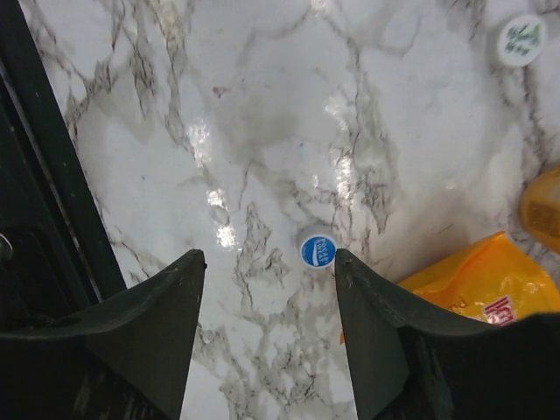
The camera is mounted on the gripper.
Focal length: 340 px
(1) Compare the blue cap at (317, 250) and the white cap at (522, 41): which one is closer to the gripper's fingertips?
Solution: The blue cap
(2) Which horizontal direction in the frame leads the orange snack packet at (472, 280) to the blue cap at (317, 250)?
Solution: Left
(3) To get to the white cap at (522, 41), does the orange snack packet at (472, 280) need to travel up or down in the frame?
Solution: Up
